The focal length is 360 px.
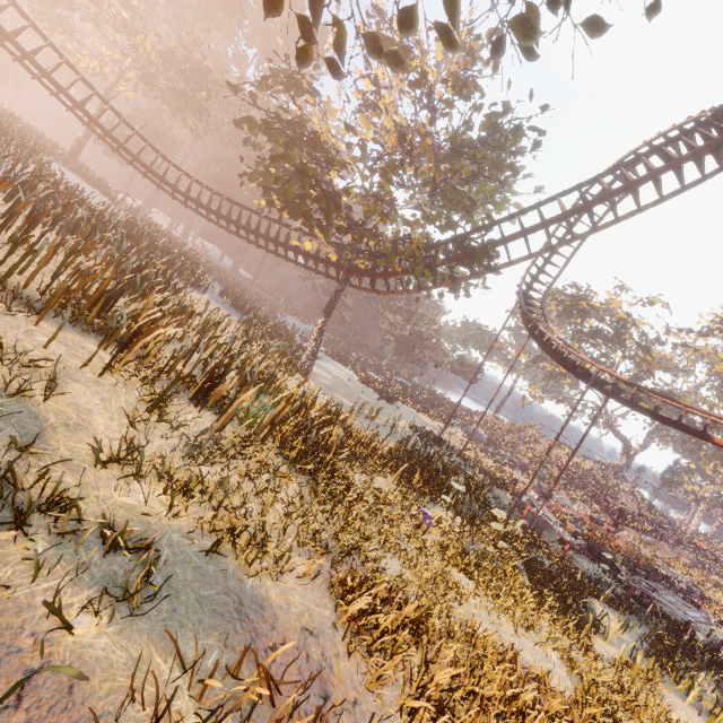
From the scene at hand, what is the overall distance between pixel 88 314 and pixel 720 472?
3540 inches

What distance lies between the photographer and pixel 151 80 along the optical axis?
33.6m

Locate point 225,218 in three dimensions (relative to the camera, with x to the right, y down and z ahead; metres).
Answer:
(-9.56, -10.03, 25.38)

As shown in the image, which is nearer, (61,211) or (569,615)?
(61,211)

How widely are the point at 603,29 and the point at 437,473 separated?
1614cm

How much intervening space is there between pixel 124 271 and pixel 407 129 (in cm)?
2185

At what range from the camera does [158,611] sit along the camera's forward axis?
10.2 ft

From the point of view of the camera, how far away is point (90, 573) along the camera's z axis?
300cm

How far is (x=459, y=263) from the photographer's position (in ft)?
60.7

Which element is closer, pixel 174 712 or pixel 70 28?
pixel 174 712

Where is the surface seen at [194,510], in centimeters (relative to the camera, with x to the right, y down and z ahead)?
(-214, 191, 464)

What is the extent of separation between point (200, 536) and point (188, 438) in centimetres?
206

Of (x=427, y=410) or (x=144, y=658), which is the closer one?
(x=144, y=658)

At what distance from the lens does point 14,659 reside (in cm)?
221

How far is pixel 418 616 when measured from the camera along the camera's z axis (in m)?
5.13

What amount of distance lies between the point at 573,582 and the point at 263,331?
20934 mm

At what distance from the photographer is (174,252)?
23.6 metres

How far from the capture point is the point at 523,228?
16578 millimetres

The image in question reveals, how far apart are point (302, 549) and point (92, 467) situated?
10.0 ft

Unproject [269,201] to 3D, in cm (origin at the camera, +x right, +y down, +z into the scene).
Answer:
(-439, -762, 1723)

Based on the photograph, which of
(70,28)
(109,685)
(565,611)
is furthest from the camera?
(70,28)

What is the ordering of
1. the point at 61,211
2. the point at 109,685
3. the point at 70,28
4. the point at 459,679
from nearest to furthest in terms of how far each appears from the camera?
the point at 109,685
the point at 459,679
the point at 61,211
the point at 70,28

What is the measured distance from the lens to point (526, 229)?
53.5ft
